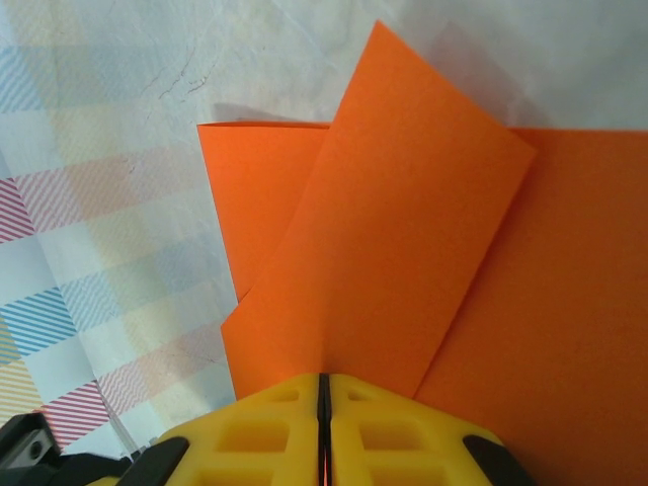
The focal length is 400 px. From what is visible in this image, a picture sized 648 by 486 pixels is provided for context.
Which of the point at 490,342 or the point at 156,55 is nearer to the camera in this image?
the point at 490,342

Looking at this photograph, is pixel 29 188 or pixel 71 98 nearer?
pixel 71 98

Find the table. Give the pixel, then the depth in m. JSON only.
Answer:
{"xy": [282, 52], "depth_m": 0.069}

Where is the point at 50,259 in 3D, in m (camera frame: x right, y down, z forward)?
(-0.352, 0.020, 0.516)

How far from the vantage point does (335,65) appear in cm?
6.2

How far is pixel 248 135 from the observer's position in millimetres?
80

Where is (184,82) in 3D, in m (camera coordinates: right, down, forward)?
(-0.034, -0.040, 0.099)

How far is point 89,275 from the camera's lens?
12.55 inches

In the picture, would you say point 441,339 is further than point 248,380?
No

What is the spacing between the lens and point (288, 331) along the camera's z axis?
94 mm

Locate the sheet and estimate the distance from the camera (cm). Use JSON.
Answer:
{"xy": [405, 232], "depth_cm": 6.0}

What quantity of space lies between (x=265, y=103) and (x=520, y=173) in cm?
5.1

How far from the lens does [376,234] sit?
0.064 meters

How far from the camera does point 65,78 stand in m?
0.178

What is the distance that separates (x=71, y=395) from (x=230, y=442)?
0.727 metres

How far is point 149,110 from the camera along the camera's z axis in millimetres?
121

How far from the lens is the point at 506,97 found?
1.78 inches

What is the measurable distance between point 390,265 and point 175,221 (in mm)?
94

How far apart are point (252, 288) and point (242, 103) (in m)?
0.043
